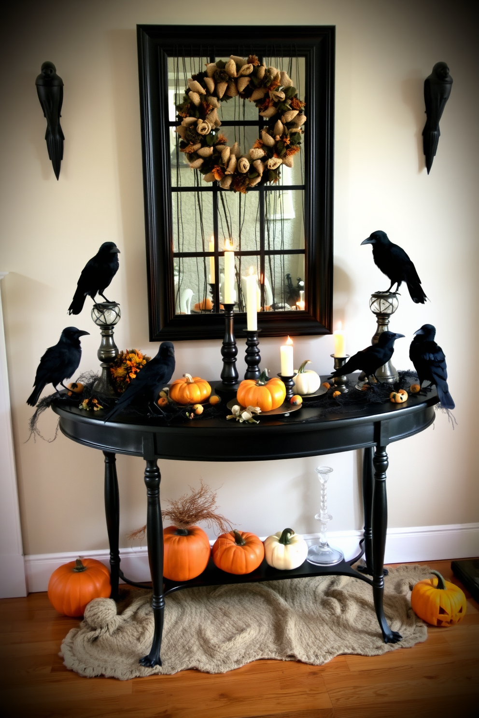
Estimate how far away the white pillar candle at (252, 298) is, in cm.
183.8
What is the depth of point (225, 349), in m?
1.976
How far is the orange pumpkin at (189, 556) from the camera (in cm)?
195.5
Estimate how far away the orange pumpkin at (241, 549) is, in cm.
198.7
